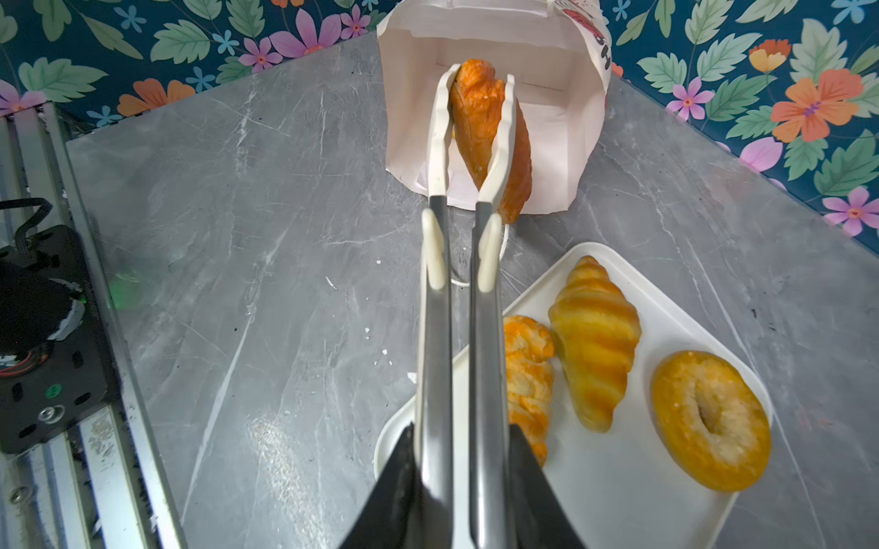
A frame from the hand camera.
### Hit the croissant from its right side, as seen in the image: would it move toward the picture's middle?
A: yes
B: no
A

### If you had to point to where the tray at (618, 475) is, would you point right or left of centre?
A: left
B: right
B

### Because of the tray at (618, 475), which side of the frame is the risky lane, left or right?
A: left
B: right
B

